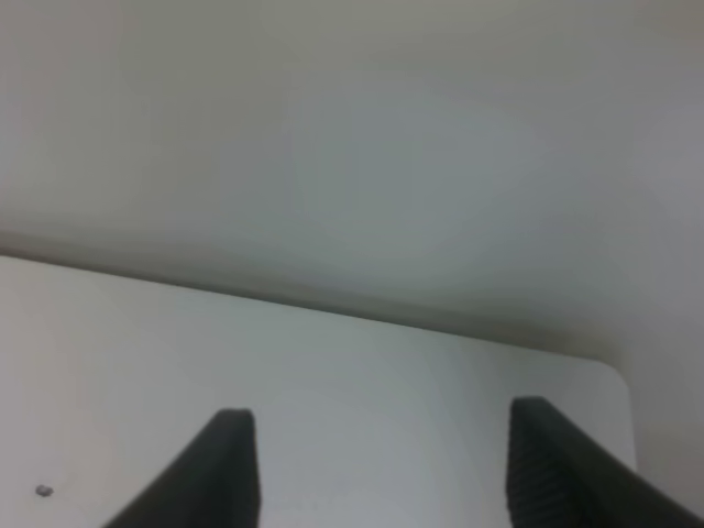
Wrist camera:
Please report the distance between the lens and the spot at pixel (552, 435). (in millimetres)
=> Around 100 mm.
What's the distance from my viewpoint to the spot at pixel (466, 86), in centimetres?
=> 41.3 cm.
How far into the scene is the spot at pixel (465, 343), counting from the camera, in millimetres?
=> The camera is 627 mm from the spot at pixel (465, 343).
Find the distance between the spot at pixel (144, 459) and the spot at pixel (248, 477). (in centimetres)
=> Straight line: 46.7 cm.
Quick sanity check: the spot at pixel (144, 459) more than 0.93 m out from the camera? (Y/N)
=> N
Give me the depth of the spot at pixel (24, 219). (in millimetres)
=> The depth is 646 mm.
